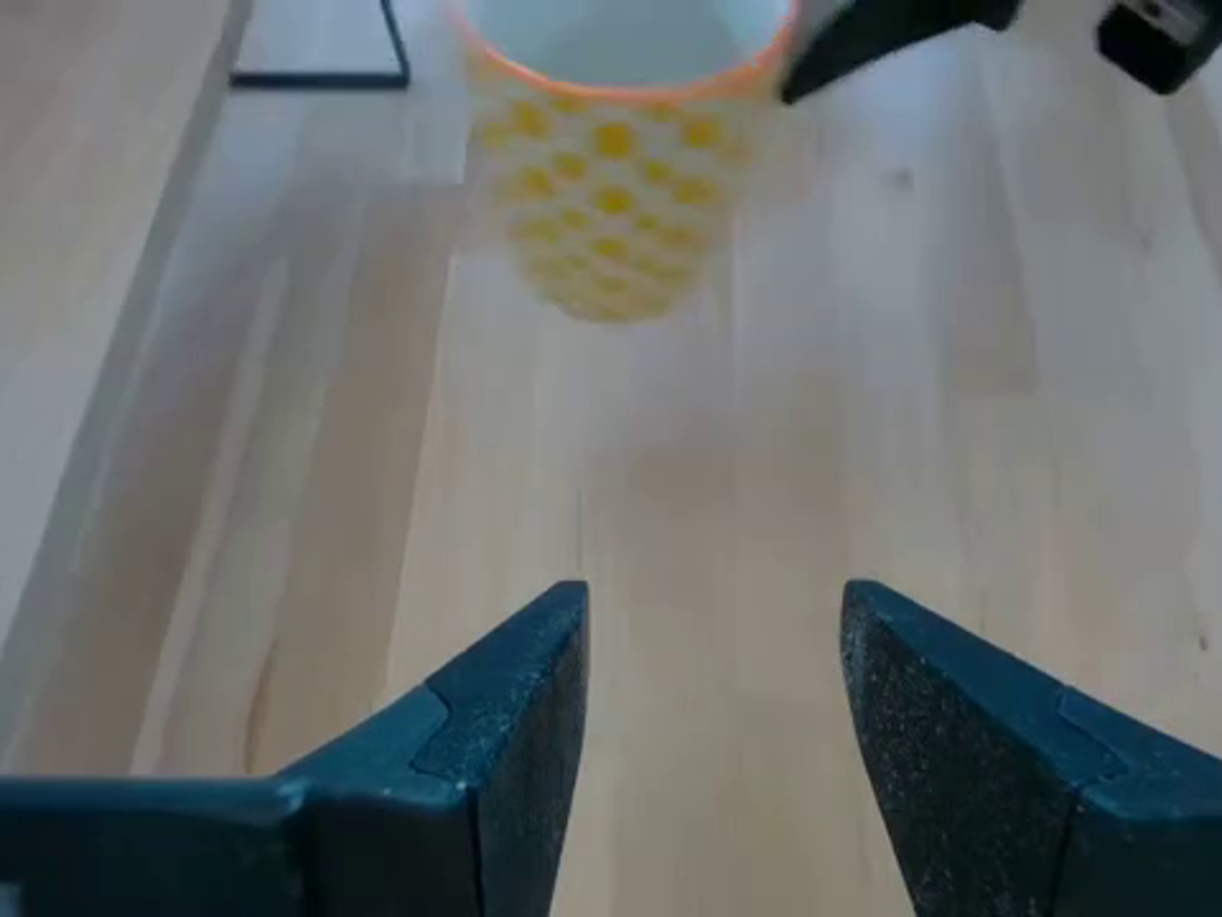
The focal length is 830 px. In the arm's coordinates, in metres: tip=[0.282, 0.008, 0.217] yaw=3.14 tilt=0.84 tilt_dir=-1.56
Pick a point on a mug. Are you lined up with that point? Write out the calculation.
Mug: at (607, 154)
Spot straight below the gripper: (679, 801)
Gap right in the image ≈ -0.018 m
Gap up in the image ≈ 0.135 m
Image right, in the arm's axes = (cos(yaw), sin(yaw)) = (cos(3.14), sin(3.14)) = (-1.000, 0.002)
Image up, in the arm's axes = (-sin(yaw), cos(yaw)) = (-0.002, -1.000)
Move = gap right × image right + gap up × image up = -0.018 × (-1.000, 0.002) + 0.135 × (-0.002, -1.000) = (0.018, -0.135) m
New position = tip + move = (0.282, 0.008) + (0.018, -0.135) = (0.300, -0.127) m
Length of the move = √(0.018² + (-0.135)²) = 0.136 m
Lined up (within 0.02 m)? 0.136 ≥ 0.02, so no
